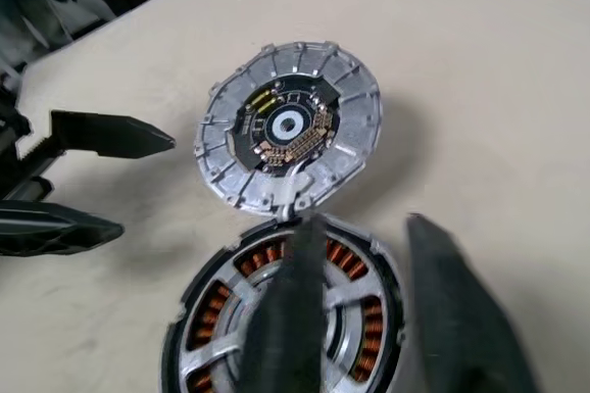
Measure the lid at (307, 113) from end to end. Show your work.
Real span ≈ 8.2 cm
Edge pixels: (211, 187), (366, 68)
Span in the image = √((366 − 211)² + (187 − 68)²) = 195 px
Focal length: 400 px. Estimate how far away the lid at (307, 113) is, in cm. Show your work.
Distance = focal length × real span ÷ span in the image = 400 × 8.2 ÷ 195 = 16.8 cm
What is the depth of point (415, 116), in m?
0.21
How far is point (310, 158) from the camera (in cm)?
16.1
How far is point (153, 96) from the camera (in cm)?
33.9
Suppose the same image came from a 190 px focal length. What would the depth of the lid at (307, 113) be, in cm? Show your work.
Distance = focal length × real span ÷ span in the image = 190 × 8.2 ÷ 195 = 8.0 cm
